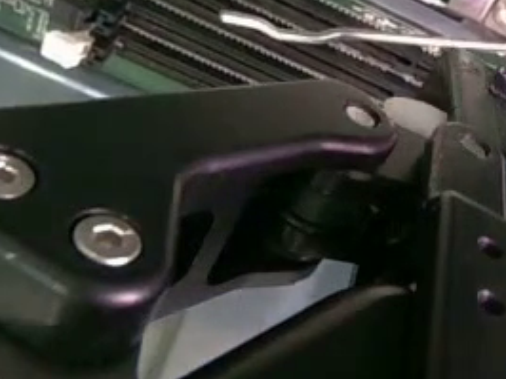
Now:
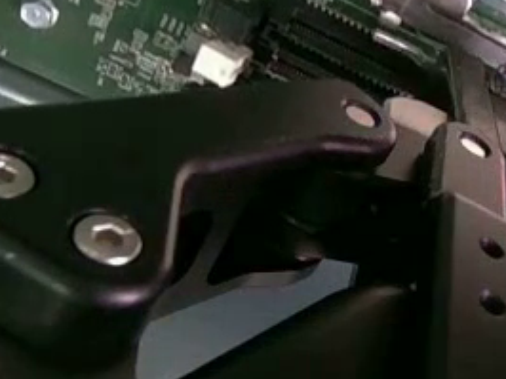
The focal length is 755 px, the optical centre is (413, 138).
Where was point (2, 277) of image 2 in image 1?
on the gripper
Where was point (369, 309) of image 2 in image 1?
on the gripper
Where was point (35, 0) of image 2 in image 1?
out of view
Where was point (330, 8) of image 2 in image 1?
out of view
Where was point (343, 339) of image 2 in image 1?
on the gripper
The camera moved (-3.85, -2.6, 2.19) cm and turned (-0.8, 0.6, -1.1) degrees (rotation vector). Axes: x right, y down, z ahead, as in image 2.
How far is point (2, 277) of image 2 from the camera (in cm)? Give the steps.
In image 1: it moves with the camera, so can't triangulate
Depth ≈ 6.5 cm
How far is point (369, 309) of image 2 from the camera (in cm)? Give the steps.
In image 1: it moves with the camera, so can't triangulate
Depth ≈ 8.5 cm
